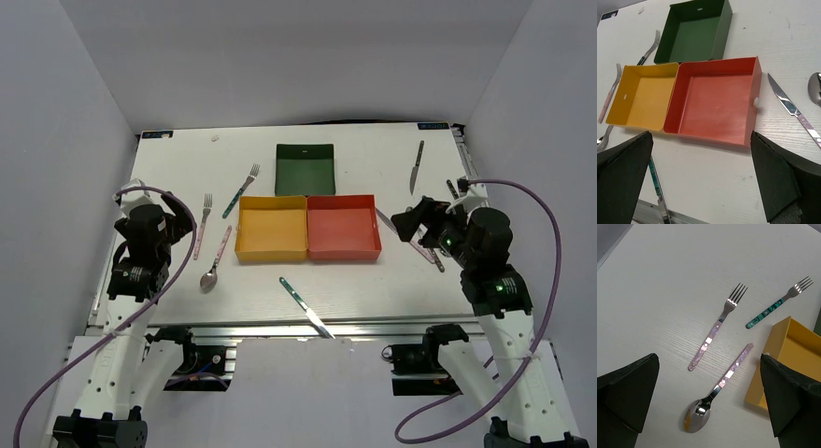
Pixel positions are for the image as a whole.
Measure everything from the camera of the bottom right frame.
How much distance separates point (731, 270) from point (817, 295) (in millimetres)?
240

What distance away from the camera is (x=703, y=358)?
36.6 centimetres

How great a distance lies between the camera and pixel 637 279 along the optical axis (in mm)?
375

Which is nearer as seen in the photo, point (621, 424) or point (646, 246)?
point (621, 424)

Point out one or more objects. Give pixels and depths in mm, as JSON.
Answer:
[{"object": "pink spoon", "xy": [719, 387], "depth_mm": 354}]

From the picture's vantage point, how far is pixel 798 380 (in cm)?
8.7

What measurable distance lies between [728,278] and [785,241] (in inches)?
8.35

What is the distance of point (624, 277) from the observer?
0.37 metres

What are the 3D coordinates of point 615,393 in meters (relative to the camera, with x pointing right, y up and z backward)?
(-0.045, -0.027, -0.088)

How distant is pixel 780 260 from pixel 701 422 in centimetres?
42.4

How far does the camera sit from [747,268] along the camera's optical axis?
43.7 centimetres

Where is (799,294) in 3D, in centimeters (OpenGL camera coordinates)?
(22.9, 10.4, -45.4)

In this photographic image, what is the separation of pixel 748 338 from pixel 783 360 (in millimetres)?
95

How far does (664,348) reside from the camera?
0.35 meters

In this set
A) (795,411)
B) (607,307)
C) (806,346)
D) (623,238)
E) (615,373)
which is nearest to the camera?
(795,411)

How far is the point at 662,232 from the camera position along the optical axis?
16.21 inches

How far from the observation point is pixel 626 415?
9.8 centimetres

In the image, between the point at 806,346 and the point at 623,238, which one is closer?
the point at 623,238
